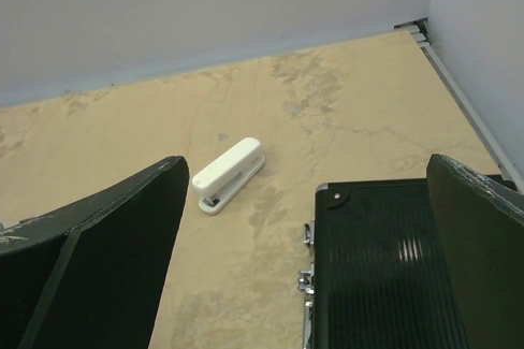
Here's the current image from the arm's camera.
Question: Looking at the image, how far left or right of the fingertips is the small white stapler @ column 228, row 175? A rough figure will do.
Answer: 10 cm to the left.

Question: If I wanted my jaws lined up with the black ribbed case @ column 387, row 280, how far would I slide sideways? A rough figure will do.
Answer: 7 cm to the right.

Question: How far away along the pointing direction is the small white stapler @ column 228, row 175 from the gripper fingertips? A rough figure will do.
Answer: Approx. 18 cm.

Question: Moving forward 3 cm along where it's aimed, does the hand stay short of the black ribbed case @ column 387, row 280?
Answer: Yes.

